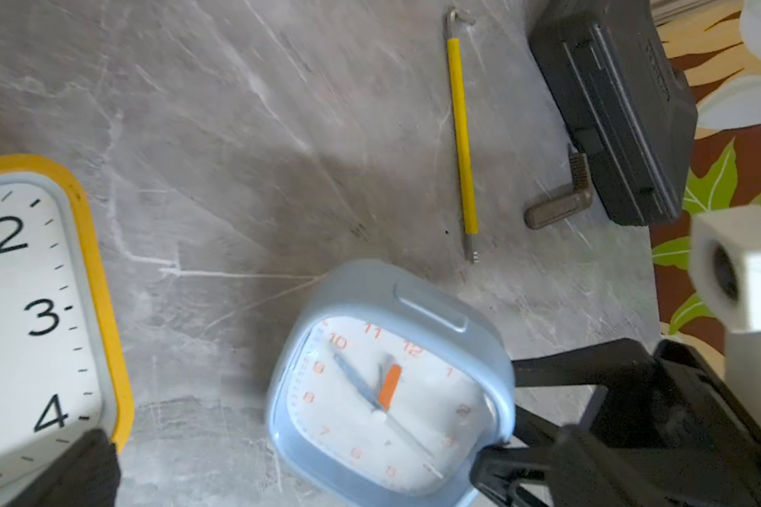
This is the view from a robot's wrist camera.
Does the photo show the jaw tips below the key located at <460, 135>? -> Yes.
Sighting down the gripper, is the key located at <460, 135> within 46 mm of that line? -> No
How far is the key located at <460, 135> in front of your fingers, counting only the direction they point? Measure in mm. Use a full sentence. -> To be level with the key located at <460, 135>, the gripper must still advance 275 mm.
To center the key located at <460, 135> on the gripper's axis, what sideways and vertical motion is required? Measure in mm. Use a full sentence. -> To line the gripper up with the key located at <460, 135> in its own frame, it should move 97 mm to the right and 41 mm down.
